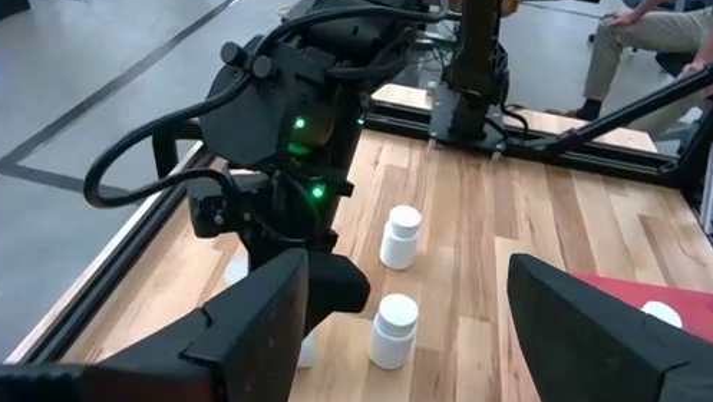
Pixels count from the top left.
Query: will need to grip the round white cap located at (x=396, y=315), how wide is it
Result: 3.6 cm
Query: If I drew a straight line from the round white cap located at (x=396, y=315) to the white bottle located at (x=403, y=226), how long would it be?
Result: 12.1 cm
